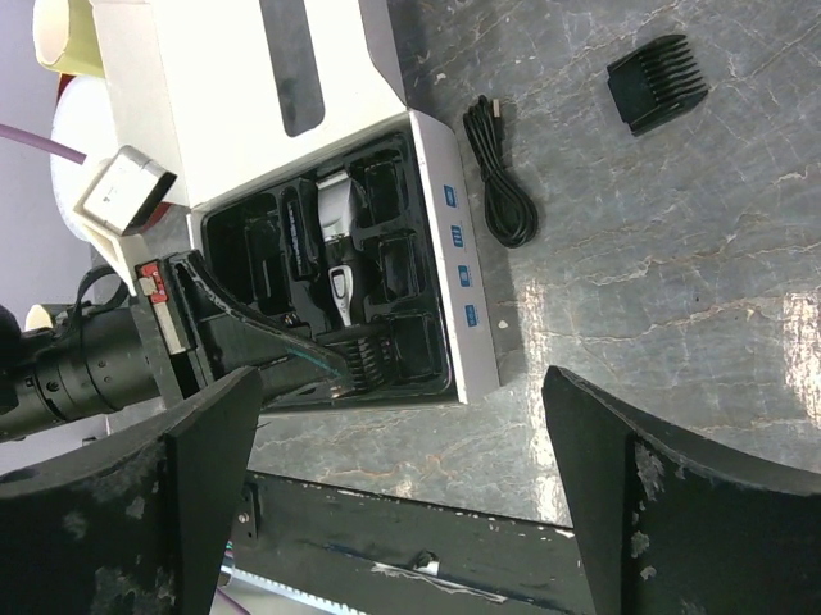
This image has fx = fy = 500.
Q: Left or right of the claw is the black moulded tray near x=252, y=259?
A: left
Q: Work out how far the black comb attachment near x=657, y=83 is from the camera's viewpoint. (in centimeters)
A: 31
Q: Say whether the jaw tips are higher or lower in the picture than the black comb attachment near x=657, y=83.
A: lower
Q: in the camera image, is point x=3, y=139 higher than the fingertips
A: yes
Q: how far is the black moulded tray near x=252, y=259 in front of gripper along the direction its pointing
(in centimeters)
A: 28
